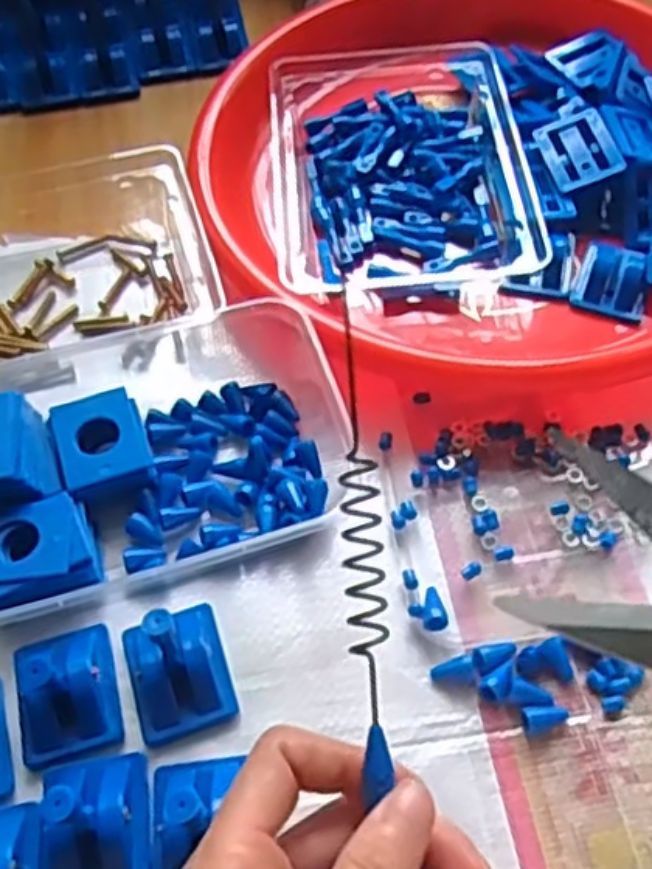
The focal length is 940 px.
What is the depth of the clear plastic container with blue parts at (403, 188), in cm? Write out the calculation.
Edge pixels: (270, 172), (532, 172)
Physical size ≈ 13.4 cm
Size in the image = 532 - 270 = 262 px
Distance from the camera = focal length * physical size / size in the image = 940 * 13.4 / 262 = 48.1 cm
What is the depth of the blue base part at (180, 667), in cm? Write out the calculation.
Edge pixels: (157, 609), (189, 736)
Physical size ≈ 4.6 cm
Size in the image = sqrt((189 - 157)^2 + (736 - 609)^2) = 131 px
Distance from the camera = focal length * physical size / size in the image = 940 * 4.6 / 131 = 33.0 cm
